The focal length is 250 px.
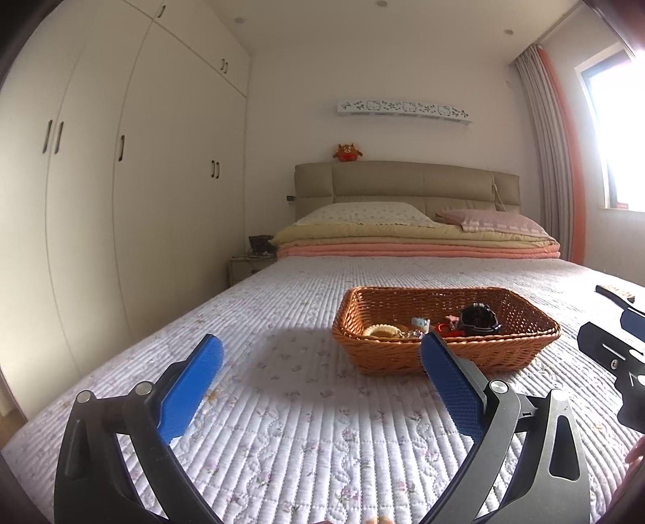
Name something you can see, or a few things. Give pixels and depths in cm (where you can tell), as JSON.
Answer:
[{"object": "quilted bedspread", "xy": [282, 423], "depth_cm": 19.1}, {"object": "wicker basket", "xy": [524, 342], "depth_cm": 18.6}, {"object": "pale beaded bracelet", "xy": [381, 330]}]

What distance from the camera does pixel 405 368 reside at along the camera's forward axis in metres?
0.245

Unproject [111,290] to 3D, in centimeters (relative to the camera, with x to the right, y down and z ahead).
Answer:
(-88.7, 10.0, 75.8)

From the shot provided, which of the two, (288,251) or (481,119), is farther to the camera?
(481,119)

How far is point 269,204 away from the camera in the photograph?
6.583 feet

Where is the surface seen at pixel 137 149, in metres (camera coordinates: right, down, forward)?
(-0.875, -0.553, 0.829)

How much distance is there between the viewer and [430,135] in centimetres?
170.2

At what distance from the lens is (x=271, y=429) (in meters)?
0.182

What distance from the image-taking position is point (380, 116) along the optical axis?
5.705 feet

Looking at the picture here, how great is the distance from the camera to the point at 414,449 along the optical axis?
0.497 ft

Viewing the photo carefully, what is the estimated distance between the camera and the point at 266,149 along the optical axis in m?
1.927

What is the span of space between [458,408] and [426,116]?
2196 mm

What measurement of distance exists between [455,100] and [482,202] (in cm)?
97.7

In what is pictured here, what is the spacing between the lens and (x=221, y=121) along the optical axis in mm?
1532

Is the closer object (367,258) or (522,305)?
(522,305)

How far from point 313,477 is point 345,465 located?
0.027 meters

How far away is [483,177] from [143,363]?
2.184 meters

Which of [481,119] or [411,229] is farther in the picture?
[481,119]
